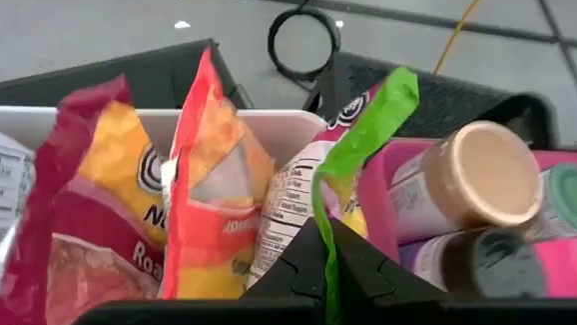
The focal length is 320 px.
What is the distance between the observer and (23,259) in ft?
0.290

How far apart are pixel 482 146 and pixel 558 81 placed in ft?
7.355

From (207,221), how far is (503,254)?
0.138 m

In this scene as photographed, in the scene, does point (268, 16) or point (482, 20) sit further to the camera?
point (482, 20)

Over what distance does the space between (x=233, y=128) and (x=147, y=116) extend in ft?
0.185

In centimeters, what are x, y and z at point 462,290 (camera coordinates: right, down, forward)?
(8.4, 6.1, 15.2)

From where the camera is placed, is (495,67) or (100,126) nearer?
(100,126)

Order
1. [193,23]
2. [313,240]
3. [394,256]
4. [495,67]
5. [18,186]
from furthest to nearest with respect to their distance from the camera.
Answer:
[495,67], [193,23], [394,256], [18,186], [313,240]

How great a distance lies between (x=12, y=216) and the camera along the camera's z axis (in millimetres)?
133

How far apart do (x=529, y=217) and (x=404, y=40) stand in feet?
5.440

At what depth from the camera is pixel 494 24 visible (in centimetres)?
187.8

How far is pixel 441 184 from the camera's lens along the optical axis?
0.563 feet

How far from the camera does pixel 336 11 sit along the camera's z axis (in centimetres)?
157.9

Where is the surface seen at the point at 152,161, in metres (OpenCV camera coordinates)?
(-0.052, 0.000, 0.123)

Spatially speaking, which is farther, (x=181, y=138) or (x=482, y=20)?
(x=482, y=20)

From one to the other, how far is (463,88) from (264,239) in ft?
2.596

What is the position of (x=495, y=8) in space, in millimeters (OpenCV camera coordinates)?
(1240, -921, 1941)

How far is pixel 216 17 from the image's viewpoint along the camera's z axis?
137.8 cm

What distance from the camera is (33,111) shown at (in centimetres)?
15.0

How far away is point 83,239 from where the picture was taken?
102 mm

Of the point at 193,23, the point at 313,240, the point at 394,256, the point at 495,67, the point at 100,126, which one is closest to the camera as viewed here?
the point at 313,240

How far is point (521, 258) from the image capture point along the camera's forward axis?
15.3cm

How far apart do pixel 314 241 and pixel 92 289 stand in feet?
0.244
